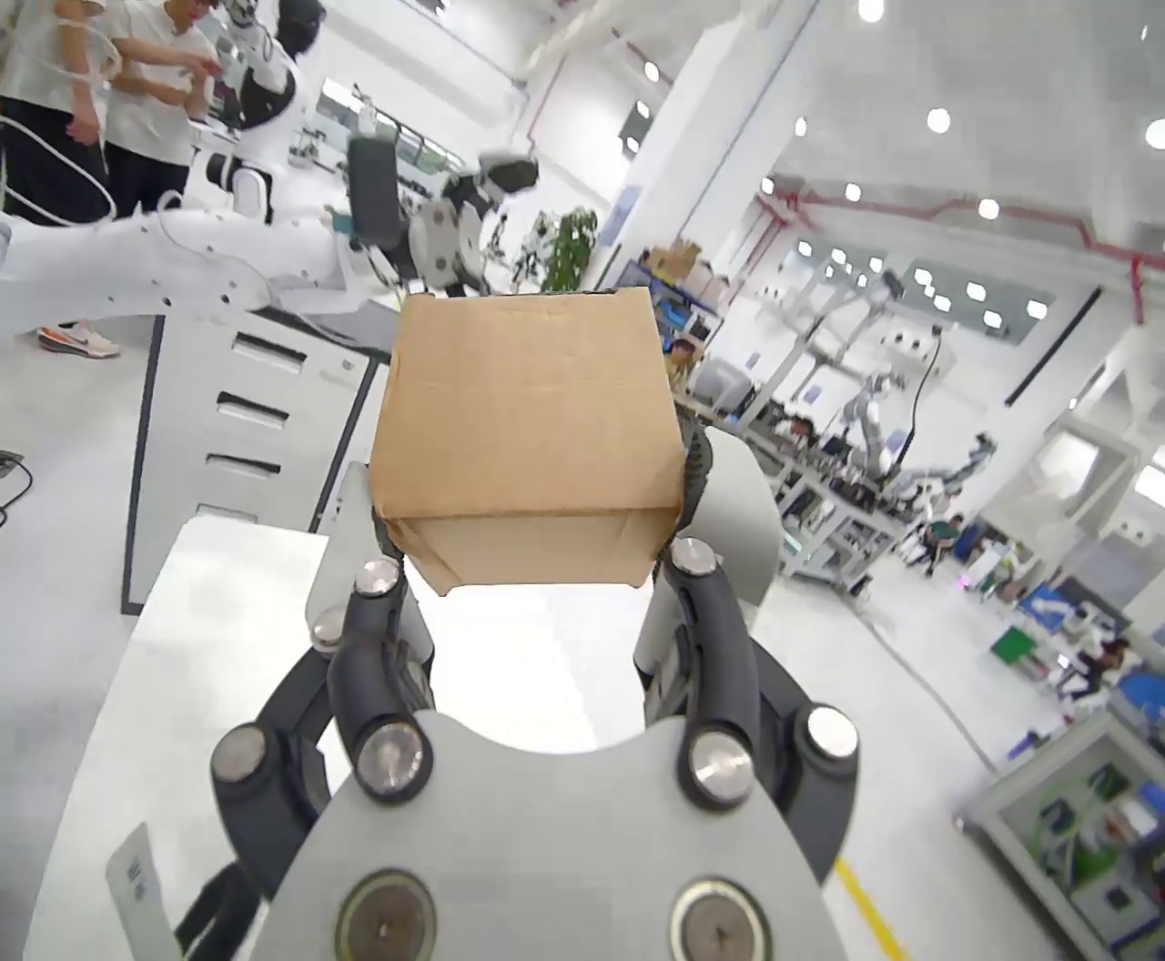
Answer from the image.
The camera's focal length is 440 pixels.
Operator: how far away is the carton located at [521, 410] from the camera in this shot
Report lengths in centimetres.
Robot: 10.8
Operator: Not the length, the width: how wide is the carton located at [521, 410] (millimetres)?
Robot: 73
